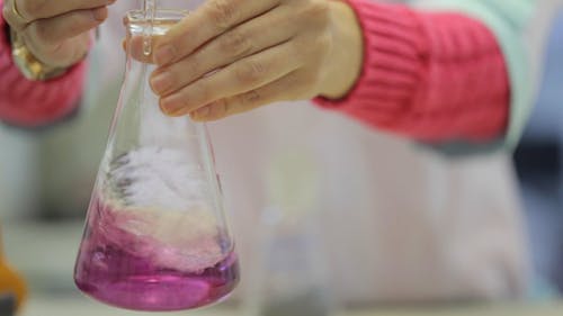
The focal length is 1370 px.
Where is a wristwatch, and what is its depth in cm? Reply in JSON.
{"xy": [30, 62], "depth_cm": 72.3}
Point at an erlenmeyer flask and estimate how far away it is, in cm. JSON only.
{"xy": [155, 206], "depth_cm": 64.3}
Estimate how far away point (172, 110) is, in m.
0.63
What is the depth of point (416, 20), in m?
0.90
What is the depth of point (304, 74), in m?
0.69
